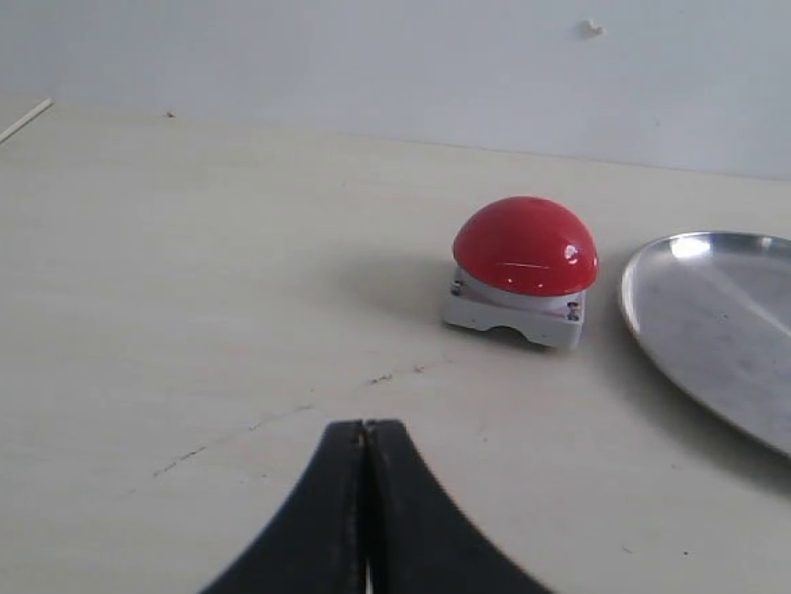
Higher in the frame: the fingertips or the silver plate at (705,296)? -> The silver plate at (705,296).
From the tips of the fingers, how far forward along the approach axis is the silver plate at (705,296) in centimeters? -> 33.3 cm.
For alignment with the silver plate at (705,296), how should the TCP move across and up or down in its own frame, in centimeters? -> Right by 24.0 cm; down by 9.3 cm.
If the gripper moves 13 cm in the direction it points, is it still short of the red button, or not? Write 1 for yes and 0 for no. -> 1
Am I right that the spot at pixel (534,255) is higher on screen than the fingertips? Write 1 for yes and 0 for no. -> 1.
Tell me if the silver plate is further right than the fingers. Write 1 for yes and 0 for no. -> 1
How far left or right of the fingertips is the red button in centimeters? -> Right by 8.6 cm.
